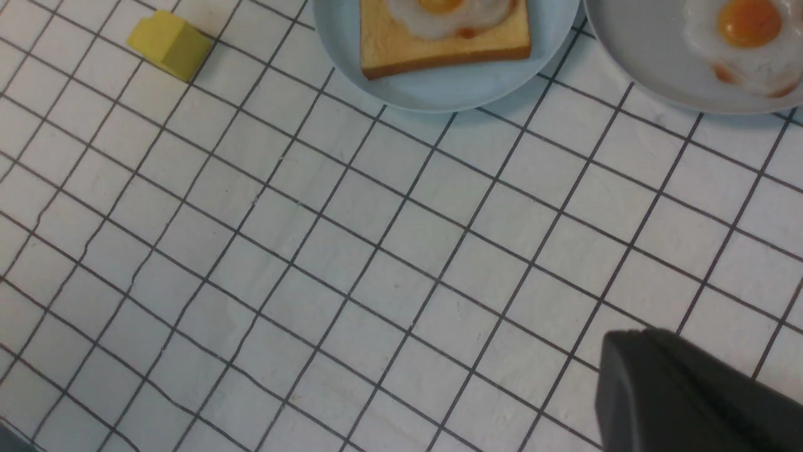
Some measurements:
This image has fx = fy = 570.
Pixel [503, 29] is 22 mm above the table.
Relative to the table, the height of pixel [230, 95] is 0 mm.
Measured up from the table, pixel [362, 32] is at 20 mm.
